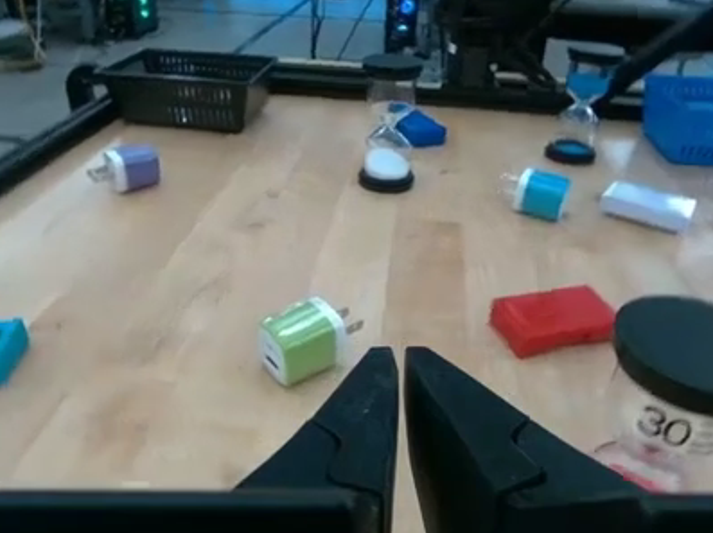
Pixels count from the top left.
Distance of the red block located at (561, 318) from the lens?
About 30.7 centimetres from the camera.
how far is the red block located at (561, 318) off the gripper centerline, left or right?
10.6 centimetres right, roughly.
